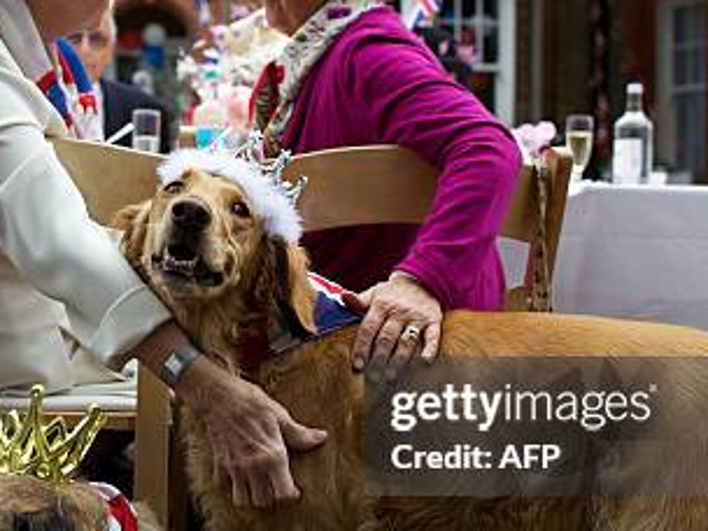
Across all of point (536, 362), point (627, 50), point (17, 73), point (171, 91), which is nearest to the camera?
point (536, 362)

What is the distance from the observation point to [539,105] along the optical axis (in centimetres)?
1601

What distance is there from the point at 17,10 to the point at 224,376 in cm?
102

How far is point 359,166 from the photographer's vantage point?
2423 millimetres

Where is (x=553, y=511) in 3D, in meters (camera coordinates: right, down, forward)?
(0.31, 0.38, 1.98)

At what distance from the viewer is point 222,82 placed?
4.59 meters

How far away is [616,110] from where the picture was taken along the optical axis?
16.1 metres

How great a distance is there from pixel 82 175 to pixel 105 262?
37cm

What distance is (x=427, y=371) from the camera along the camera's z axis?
2.05 m

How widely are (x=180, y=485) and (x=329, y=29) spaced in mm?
1353

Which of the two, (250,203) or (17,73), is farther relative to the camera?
(17,73)

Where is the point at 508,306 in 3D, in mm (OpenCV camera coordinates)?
(358, 95, 2984)

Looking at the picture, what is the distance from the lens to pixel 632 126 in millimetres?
4631

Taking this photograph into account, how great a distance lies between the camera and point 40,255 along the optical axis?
7.07 ft

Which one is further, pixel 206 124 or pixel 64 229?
pixel 206 124

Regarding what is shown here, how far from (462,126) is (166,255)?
26.9 inches

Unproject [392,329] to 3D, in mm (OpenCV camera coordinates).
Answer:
(62, 104, 2069)

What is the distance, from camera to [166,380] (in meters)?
2.09

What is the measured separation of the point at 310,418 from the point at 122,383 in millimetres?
765

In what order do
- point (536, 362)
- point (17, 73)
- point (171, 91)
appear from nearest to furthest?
point (536, 362) → point (17, 73) → point (171, 91)

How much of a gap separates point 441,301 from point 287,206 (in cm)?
32

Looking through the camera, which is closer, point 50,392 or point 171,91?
point 50,392

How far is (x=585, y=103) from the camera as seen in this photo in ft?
53.0
